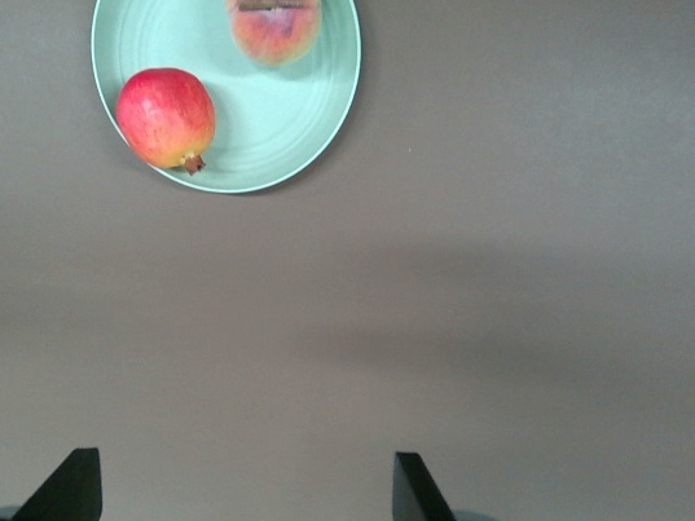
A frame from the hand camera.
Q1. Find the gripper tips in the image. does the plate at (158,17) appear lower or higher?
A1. higher

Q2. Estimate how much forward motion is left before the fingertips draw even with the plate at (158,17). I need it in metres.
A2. around 0.302 metres

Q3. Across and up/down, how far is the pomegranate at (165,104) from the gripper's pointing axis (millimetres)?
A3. 78 millimetres left, then 169 millimetres up

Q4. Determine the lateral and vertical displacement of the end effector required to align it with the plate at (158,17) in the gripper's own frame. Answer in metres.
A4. 0.096 metres left, then 0.257 metres up

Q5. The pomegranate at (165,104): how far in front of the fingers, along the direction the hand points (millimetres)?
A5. around 240 millimetres

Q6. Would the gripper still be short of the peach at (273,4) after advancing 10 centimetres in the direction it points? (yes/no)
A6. yes

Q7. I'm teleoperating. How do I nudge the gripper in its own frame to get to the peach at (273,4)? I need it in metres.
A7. 0.005 metres right, then 0.238 metres up, then 0.231 metres forward

